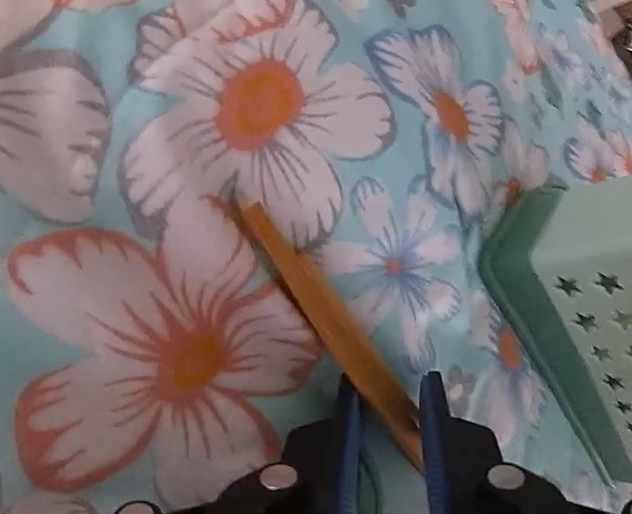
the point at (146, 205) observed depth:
3.2in
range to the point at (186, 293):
3.4in
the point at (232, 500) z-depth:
2.8in
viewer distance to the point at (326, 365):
4.1in
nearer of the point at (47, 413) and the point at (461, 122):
the point at (47, 413)
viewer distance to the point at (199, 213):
3.5in
